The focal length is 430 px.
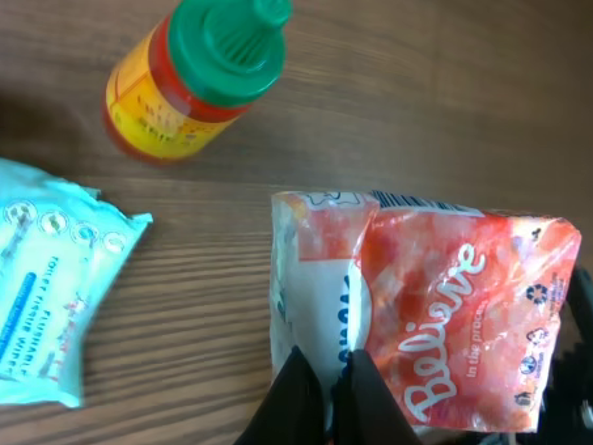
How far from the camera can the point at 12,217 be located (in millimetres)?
223

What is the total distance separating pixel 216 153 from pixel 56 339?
0.489 feet

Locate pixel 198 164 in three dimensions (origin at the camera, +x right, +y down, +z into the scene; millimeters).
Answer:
(-67, -40, 298)

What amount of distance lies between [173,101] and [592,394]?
0.679 ft

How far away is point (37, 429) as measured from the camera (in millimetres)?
256

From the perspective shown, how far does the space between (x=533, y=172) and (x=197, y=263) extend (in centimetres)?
41.6

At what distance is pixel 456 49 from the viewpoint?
0.426 metres

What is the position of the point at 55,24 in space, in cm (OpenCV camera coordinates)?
(-14.0, -11.6, 25.8)

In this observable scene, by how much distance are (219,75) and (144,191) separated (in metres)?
0.157

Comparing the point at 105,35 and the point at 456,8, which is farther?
the point at 456,8

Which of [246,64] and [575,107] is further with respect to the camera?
[575,107]

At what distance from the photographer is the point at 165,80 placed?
156 mm

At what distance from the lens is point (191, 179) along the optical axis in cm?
29.7

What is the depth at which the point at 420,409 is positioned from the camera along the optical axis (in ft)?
0.340

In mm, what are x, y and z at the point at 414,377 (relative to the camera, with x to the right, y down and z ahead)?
(29, 38, 101)

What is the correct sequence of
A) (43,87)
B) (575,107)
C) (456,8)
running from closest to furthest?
(43,87), (456,8), (575,107)

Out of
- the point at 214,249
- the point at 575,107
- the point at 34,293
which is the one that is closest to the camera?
the point at 34,293

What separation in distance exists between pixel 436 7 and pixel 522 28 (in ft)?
0.485

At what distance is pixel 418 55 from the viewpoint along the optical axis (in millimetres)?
399

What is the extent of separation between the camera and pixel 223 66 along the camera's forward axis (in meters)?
0.145

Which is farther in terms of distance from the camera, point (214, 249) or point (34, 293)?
point (214, 249)

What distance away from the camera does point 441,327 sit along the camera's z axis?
0.321 feet

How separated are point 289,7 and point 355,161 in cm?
24.2
